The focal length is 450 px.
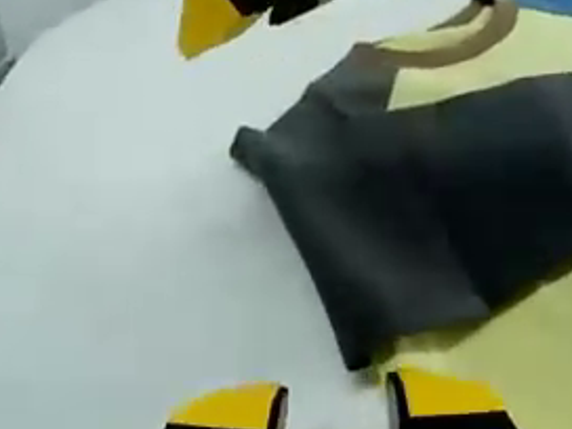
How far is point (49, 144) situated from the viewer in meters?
0.361

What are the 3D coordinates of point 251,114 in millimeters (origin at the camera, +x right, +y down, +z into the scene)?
(-23, -64, 282)

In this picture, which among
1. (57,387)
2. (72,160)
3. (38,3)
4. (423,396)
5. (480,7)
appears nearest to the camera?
(423,396)

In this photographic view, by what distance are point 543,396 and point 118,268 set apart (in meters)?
0.197

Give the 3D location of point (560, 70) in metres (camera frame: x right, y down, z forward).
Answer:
(0.159, -0.081, 0.213)

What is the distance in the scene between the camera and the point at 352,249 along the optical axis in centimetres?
16.9

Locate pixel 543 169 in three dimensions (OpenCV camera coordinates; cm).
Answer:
(11.1, -1.8, 17.0)

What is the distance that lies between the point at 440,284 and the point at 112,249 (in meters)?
0.170

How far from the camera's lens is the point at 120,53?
0.477 metres

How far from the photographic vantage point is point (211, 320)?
0.180 m

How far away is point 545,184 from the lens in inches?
6.46

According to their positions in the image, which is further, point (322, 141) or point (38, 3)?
point (38, 3)

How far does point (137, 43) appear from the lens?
1.581 ft

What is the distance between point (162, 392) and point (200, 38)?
139 mm

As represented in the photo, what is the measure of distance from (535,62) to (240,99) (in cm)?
19.6

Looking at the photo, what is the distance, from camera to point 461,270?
15.1cm

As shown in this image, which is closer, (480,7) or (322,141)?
(322,141)

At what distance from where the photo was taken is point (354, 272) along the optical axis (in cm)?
15.8

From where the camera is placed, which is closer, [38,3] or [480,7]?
[480,7]

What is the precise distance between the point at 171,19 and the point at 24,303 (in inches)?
16.21

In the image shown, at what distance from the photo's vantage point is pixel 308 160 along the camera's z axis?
0.224 meters

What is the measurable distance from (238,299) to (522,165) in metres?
0.136

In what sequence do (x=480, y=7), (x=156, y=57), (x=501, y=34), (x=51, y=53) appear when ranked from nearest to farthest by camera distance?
1. (x=501, y=34)
2. (x=480, y=7)
3. (x=156, y=57)
4. (x=51, y=53)
